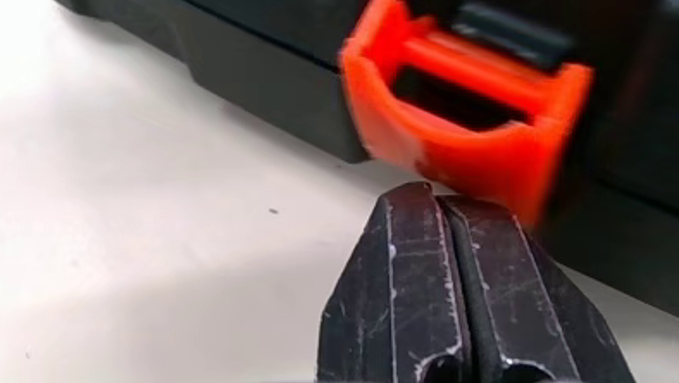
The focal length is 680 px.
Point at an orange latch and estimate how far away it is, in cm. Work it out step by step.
Location: (502, 163)
Edges: (342, 62), (562, 148)
Size in pixels = sqrt((562 - 342)^2 + (148 - 62)^2) = 236 px
Actual size: about 2.9 cm
Depth = focal length * actual size / size in pixels = 680 * 2.9 / 236 = 8.4 cm
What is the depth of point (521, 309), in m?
0.07
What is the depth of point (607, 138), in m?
0.09
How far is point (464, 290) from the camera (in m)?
0.07
